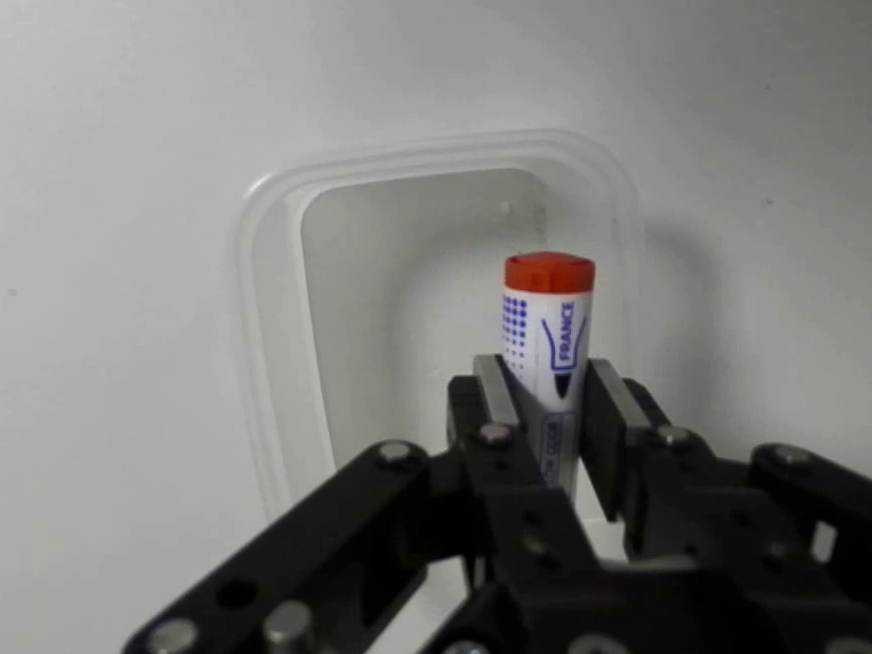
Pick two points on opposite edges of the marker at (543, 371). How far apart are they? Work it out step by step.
Physical span ≈ 1.6 cm
Edge pixels: (508, 369), (583, 375)
Span in the image = √((583 − 508)² + (375 − 369)²) = 75 px
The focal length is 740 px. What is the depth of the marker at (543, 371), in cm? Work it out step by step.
Depth = focal length × physical span / span in the image = 740 × 1.6 / 75 = 15.8 cm
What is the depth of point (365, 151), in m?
0.234
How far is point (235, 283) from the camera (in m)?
0.245
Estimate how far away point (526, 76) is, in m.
0.229
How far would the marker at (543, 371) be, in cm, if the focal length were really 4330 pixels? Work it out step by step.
Depth = focal length × physical span / span in the image = 4330 × 1.6 / 75 = 92.4 cm
